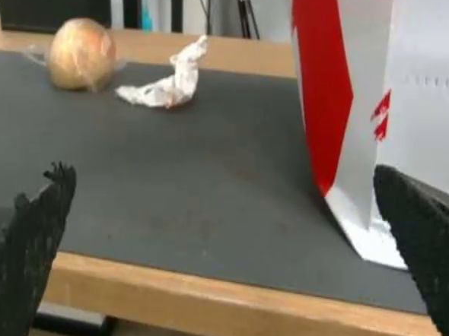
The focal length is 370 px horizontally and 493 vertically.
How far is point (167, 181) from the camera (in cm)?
31.3
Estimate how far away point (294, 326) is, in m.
0.208
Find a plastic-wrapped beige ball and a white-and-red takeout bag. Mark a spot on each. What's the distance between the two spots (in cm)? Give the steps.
Plastic-wrapped beige ball: at (81, 55), depth ~ 46.4 cm
White-and-red takeout bag: at (428, 6), depth ~ 19.4 cm
Offset across the image ~ 27.5 cm
Depth offset = 46.4 - 19.4 = 27.0 cm
Total distance = sqrt(offset across the image**2 + depth offset**2) = sqrt(27.5**2 + 27.0**2) = 38.5 cm
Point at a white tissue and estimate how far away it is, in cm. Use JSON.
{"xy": [175, 90], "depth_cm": 44.4}
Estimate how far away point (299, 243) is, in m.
0.253
